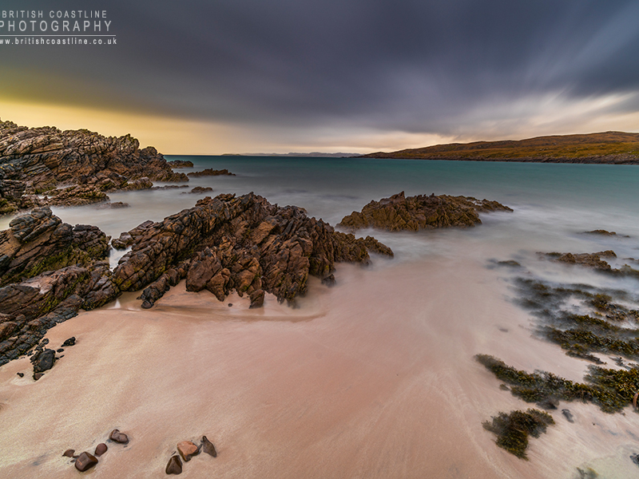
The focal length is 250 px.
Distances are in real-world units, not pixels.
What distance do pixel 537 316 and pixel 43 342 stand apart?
11928 millimetres

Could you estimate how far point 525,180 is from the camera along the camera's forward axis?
145 ft

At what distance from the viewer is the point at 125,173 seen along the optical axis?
116ft

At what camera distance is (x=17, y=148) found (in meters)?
26.0

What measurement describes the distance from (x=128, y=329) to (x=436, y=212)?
659 inches

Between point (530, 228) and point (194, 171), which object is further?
point (194, 171)

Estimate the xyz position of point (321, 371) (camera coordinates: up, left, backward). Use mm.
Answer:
(-2723, -42, -5155)

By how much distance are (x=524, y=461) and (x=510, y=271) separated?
8.01m

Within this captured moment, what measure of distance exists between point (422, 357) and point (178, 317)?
19.9 ft

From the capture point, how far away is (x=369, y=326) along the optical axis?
6674mm

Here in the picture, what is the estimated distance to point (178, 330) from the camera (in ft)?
19.8

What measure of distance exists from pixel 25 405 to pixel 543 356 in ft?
32.3

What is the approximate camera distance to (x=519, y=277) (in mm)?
9371

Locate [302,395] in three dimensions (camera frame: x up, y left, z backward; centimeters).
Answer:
(-287, 31, -460)

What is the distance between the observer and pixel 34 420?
12.4 ft

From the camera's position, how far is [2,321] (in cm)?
518

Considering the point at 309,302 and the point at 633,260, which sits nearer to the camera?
the point at 309,302

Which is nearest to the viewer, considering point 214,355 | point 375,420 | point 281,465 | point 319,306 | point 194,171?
point 281,465

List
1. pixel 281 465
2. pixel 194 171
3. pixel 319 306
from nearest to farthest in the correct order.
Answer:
pixel 281 465 < pixel 319 306 < pixel 194 171

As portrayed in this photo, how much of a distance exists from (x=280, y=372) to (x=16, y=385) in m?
4.40

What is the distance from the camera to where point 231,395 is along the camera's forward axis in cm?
450

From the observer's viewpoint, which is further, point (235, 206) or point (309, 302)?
point (235, 206)

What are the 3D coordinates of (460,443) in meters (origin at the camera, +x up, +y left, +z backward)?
(-3.20, -2.21, -3.90)
